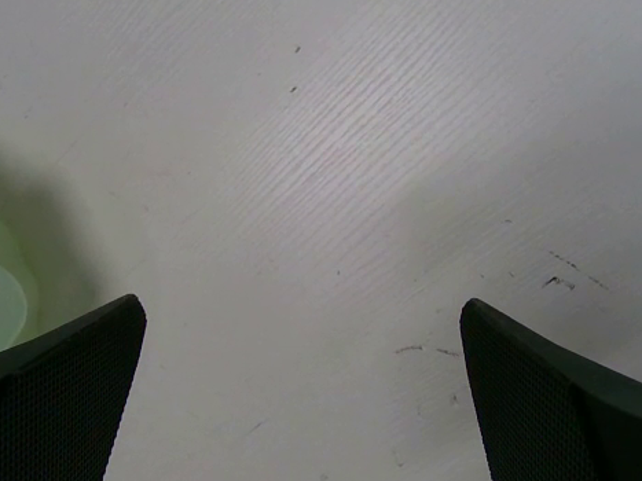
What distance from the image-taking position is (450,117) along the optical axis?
10.72 inches

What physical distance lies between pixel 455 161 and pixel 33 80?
285mm

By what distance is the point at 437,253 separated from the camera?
0.28 metres

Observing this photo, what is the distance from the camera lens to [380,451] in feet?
1.01

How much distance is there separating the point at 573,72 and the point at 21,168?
351 mm

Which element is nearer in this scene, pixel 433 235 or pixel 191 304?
pixel 433 235

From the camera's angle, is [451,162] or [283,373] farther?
[283,373]

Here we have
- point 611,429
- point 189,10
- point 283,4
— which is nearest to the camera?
point 611,429

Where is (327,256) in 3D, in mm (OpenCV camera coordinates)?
(4, 9, 304)

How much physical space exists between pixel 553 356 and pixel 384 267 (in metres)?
0.19

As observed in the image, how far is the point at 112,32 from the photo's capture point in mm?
336

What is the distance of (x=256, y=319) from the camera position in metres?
0.33

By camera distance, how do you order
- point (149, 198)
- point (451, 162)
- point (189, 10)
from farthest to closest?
point (149, 198) → point (189, 10) → point (451, 162)

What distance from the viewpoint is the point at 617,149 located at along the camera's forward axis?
248mm

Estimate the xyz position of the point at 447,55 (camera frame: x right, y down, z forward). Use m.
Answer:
(0.063, -0.092, 0.269)

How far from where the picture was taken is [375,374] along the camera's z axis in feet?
0.99

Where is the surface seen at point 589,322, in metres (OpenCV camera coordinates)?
(0.131, 0.040, 0.261)

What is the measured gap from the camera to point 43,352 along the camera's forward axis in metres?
0.10

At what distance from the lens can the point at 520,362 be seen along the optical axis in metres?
0.10

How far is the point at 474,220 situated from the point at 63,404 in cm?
21.7

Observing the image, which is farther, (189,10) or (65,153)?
(65,153)

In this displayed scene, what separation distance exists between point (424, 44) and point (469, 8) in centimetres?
2.7

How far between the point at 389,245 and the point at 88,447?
0.657ft
